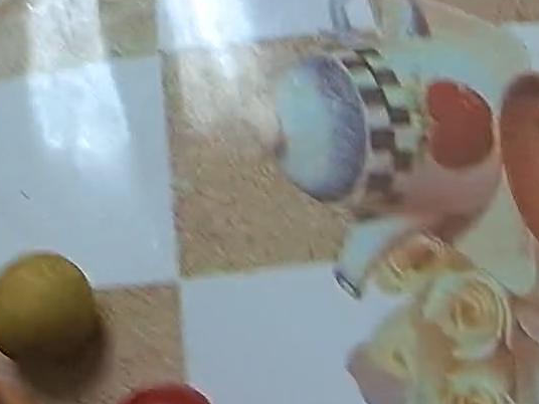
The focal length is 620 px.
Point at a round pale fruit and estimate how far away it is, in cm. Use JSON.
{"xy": [41, 298], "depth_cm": 13.8}
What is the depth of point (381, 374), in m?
0.143
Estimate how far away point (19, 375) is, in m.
0.157
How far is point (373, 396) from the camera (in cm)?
14.2
